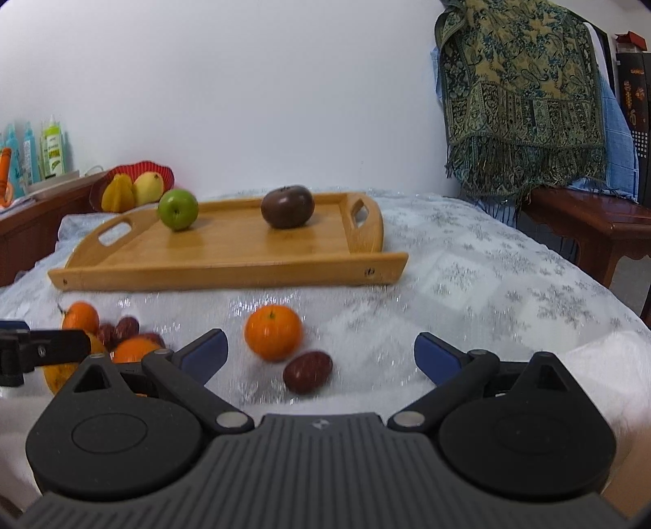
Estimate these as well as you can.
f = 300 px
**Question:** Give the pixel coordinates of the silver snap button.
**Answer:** no silver snap button in this image

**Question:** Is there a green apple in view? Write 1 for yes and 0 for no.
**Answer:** 1

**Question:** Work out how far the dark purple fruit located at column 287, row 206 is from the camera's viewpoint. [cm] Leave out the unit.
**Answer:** 35.7

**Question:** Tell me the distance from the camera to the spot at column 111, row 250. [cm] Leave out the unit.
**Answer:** 33.3

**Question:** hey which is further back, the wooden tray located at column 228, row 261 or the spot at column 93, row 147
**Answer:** spot at column 93, row 147

